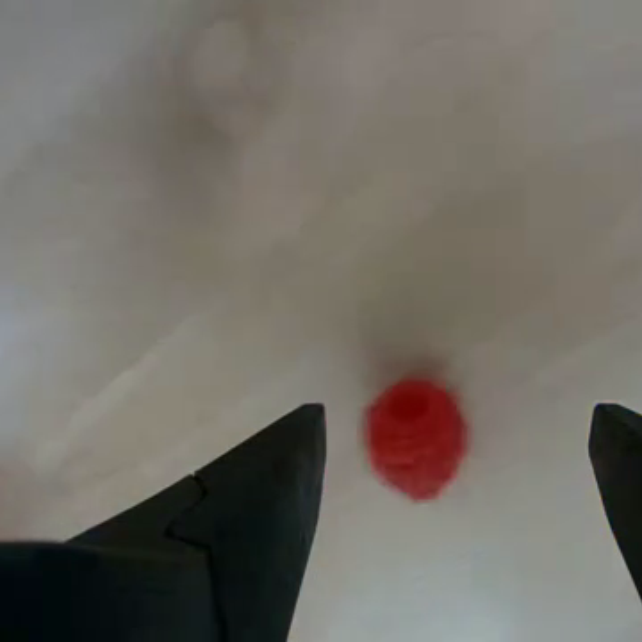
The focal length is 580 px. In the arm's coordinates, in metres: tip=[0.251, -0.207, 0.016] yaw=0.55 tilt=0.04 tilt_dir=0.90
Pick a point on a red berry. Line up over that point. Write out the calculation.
Red berry: pixel (414, 434)
Where the gripper would land: (436, 394)
Offset right in the image ≈ -0.004 m
Offset up in the image ≈ -0.007 m
Image right, in the arm's axes = (cos(yaw), sin(yaw)) = (cos(0.55), sin(0.55)) = (0.853, 0.523)
Image up, in the arm's axes = (-sin(yaw), cos(yaw)) = (-0.523, 0.853)
Move = offset right · image right + offset up · image up = -0.004 · (0.853, 0.523) + (-0.007) · (-0.523, 0.853) = (0.000, -0.008) m
Target = tip + move = (0.251, -0.207) + (0.000, -0.008) = (0.251, -0.215) m
Length of the move = √(0.000² + (-0.008)²) = 0.008 m
Lined up to begin with (within 0.02 m)? 0.008 < 0.02, so yes
